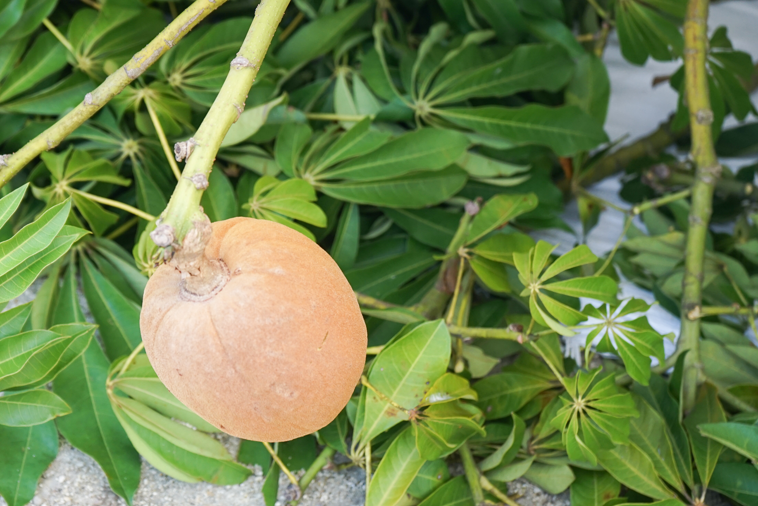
**Question:** Which is closer to the camera if you compare the point at (299, 367) and the point at (435, 480)?
**Answer:** point at (299, 367)

**Question:** distance from camera to the green leaflet at (92, 406)? In cm, please.
**Answer:** 50.1

**Question:** Looking at this photo, what's the depth of the point at (210, 476)? In cm, please.
**Answer:** 49.5

**Question:** does the point at (537, 277) exceed 40 cm in distance from the camera
(yes/no)
**Answer:** Yes

**Question:** distance the green leaflet at (92, 406) and the point at (210, 476)
In cm, please.
**Answer:** 7.4

**Question:** In three-dimensional space, how far apart are the point at (537, 277) and the point at (435, 480)? In cm, please.
**Answer:** 12.3

